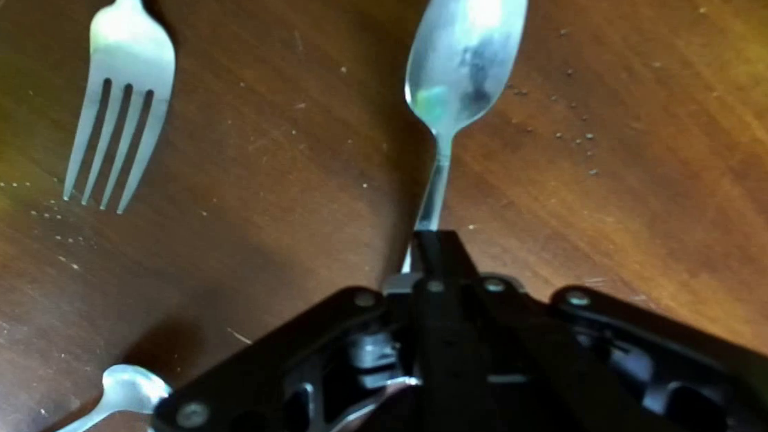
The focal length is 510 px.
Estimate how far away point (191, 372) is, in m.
0.218
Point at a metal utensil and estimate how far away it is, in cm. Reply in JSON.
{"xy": [135, 388], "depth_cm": 21.4}
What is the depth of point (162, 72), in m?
0.165
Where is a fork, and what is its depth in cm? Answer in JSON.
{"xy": [131, 46], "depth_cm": 16.2}
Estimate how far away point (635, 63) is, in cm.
15.8
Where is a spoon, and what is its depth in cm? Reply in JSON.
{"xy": [466, 44], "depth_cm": 15.0}
